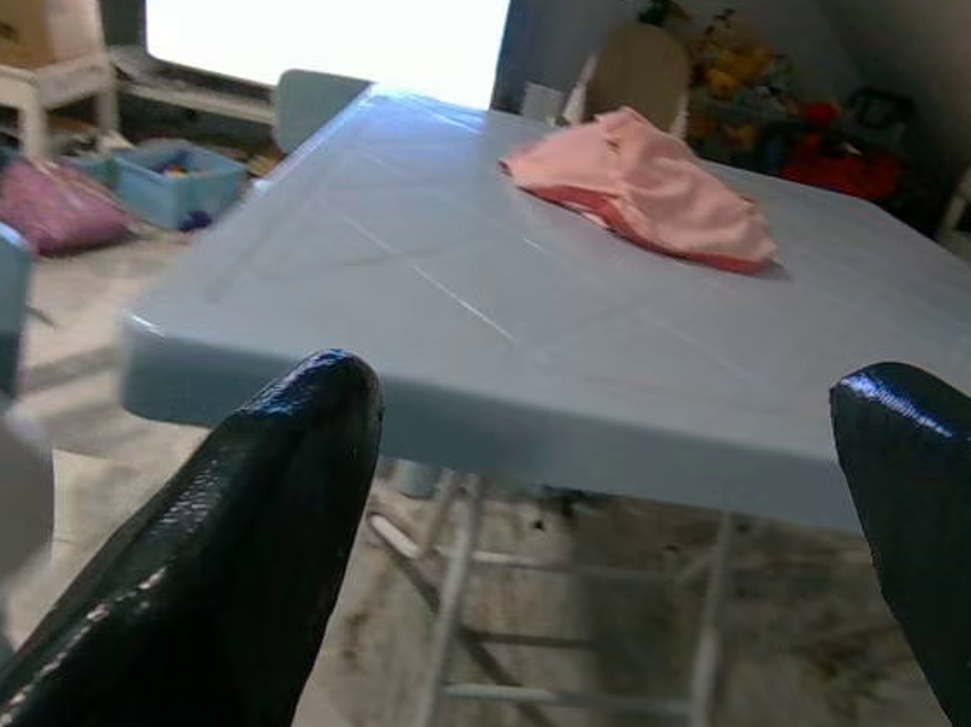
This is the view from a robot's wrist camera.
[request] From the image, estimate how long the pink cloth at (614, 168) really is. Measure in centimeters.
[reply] 20.8
